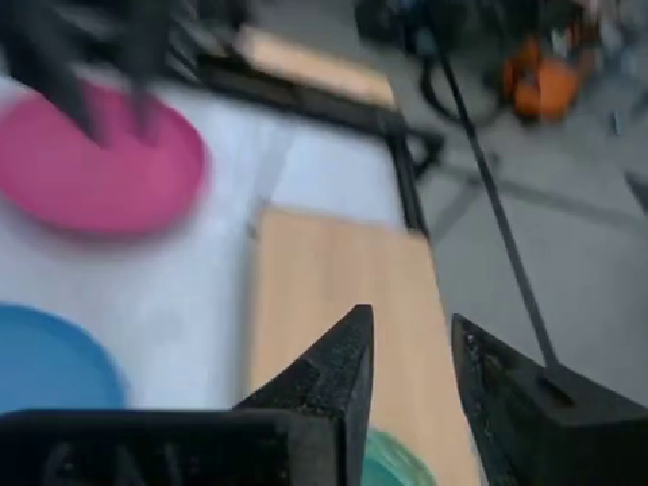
Would you say the blue plate at (15, 359) is to the right of my fingertips? Yes or no? -> no
what side of the pink plate at (114, 188) is the gripper on, horizontally speaking, in this image? -> right
If someone slid the blue plate at (15, 359) over to the pink plate at (114, 188), would it travel up or down in the frame? -> up
